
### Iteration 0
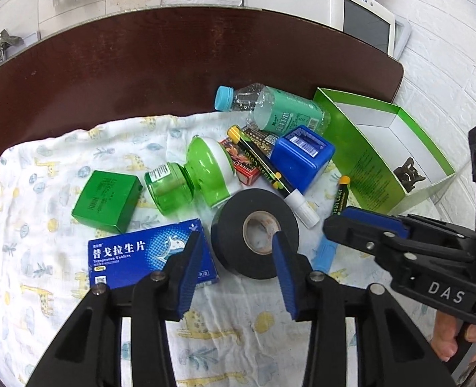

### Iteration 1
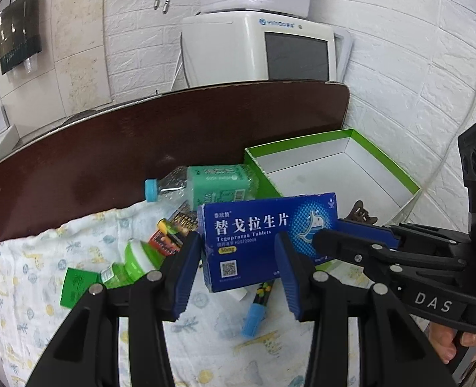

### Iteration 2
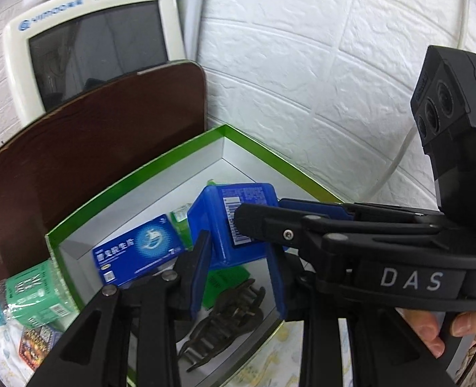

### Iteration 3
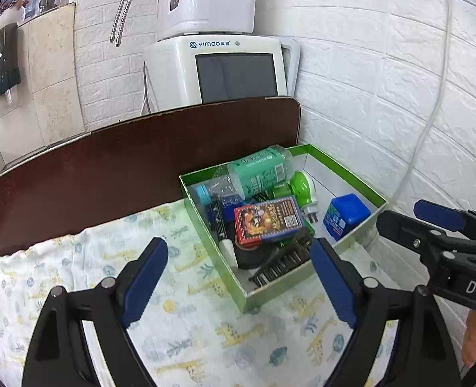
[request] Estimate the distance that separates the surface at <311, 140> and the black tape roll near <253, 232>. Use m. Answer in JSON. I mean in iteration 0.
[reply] {"estimate_m": 0.111}
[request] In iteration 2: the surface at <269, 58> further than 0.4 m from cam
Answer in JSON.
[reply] {"estimate": false}
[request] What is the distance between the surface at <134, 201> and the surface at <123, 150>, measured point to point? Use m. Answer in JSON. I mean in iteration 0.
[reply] {"estimate_m": 0.086}
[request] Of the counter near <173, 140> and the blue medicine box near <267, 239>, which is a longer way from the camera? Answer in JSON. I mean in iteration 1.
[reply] {"estimate": "counter"}
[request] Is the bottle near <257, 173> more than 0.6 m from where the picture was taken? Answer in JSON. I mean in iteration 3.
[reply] {"estimate": false}
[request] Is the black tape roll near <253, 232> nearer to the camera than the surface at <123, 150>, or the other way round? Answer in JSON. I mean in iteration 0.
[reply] {"estimate": "black tape roll near <253, 232>"}
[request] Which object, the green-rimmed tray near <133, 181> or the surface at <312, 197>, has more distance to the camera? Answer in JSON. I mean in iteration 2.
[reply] {"estimate": "surface at <312, 197>"}
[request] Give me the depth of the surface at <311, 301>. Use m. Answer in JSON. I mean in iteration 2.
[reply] {"estimate_m": 0.062}
